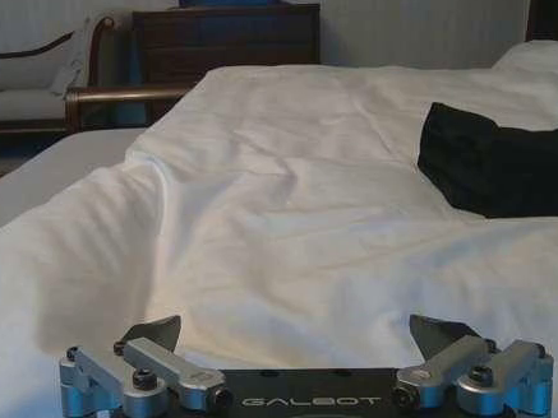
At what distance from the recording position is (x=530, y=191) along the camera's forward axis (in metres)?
0.478

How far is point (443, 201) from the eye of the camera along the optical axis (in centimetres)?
49.6

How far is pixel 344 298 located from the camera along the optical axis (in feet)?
1.121

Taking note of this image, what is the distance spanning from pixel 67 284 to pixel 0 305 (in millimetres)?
43

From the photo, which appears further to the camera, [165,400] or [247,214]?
[247,214]

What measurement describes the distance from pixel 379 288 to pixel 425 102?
754 mm

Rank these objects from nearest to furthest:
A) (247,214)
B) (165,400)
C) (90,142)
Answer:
1. (165,400)
2. (247,214)
3. (90,142)

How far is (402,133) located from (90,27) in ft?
8.774

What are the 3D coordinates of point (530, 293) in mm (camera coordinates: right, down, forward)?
(169, 57, 340)

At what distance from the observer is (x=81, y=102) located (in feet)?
5.895

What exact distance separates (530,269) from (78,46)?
317.5 centimetres

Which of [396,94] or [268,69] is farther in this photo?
[268,69]

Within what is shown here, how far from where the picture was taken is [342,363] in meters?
0.294

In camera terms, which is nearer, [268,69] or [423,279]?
[423,279]

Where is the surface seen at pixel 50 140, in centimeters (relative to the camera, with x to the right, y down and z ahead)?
(-155.8, -46.6, 339.7)

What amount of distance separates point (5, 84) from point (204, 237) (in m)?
3.662

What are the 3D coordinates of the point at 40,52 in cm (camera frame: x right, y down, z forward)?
(-164.3, -107.7, 342.2)

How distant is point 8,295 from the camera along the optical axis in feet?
0.976

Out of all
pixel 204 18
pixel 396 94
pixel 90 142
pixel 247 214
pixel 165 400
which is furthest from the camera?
pixel 204 18

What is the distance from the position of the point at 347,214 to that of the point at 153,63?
2972mm

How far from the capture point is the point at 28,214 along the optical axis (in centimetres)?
42.5

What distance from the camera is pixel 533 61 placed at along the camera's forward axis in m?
1.645

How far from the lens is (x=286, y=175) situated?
56.6cm
